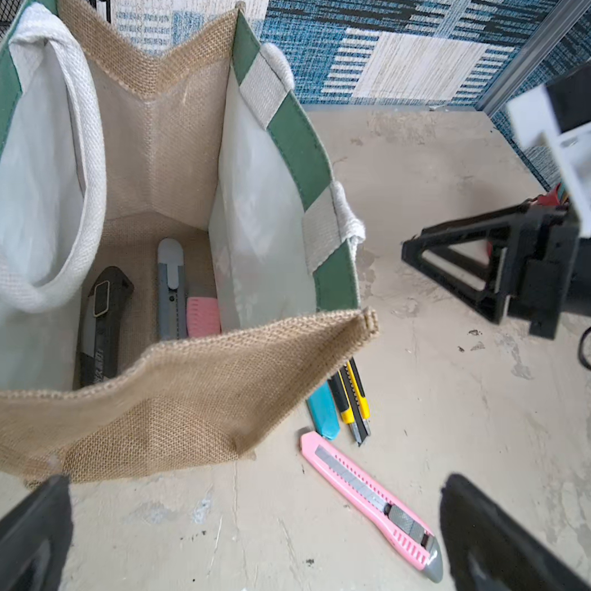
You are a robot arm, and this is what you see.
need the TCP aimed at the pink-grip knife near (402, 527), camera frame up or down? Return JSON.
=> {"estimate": "down"}
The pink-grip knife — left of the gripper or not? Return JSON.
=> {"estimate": false}
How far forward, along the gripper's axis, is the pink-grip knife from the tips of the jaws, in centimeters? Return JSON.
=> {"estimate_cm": 15.0}
